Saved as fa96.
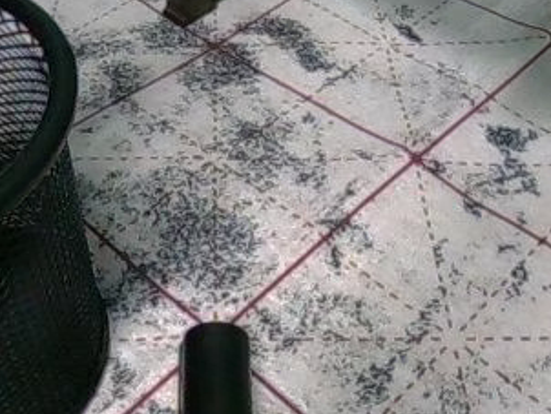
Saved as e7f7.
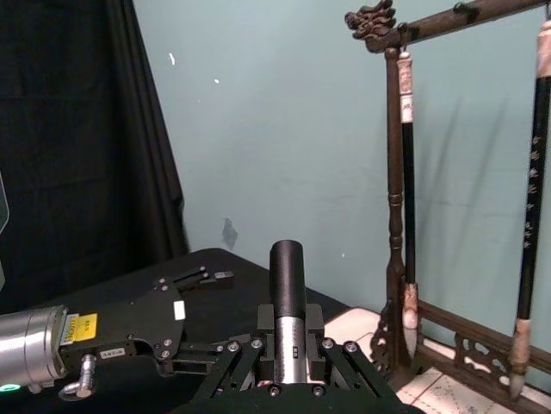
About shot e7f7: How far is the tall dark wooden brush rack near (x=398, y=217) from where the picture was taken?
About 29.7 centimeters
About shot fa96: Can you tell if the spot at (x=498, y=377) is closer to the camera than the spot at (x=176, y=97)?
Yep
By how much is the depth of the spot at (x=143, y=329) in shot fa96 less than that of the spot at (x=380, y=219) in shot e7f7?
23.5 centimeters
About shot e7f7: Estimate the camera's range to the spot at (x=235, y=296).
About 57.7 centimeters
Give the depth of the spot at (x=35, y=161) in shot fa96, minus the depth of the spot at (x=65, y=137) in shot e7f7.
-67.0 centimeters
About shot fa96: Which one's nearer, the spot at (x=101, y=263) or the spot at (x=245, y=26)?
The spot at (x=101, y=263)
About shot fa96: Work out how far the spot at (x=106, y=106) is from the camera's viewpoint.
About 27.0 centimeters
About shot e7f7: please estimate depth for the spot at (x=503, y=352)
About 24.7 centimeters
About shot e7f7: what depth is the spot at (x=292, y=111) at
About 52.7 centimeters
